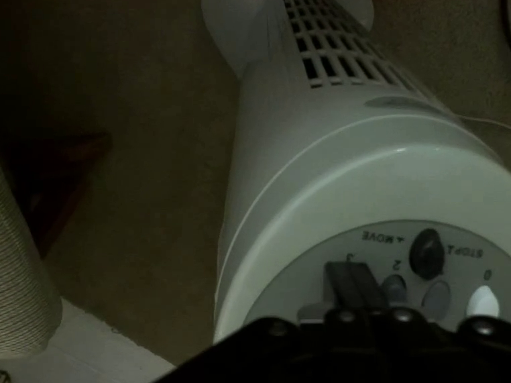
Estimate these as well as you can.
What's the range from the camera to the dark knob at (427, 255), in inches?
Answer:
6.9 inches or so.
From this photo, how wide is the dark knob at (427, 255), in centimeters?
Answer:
About 1.3 centimeters, judging by the image.
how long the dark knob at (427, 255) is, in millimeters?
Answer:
19 millimeters, roughly.
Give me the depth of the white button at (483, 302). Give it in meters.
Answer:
Approximately 0.184 meters.
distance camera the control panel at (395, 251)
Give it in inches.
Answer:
Depth: 6.9 inches.
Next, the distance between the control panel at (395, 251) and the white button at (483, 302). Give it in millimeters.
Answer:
Close to 41 millimeters.
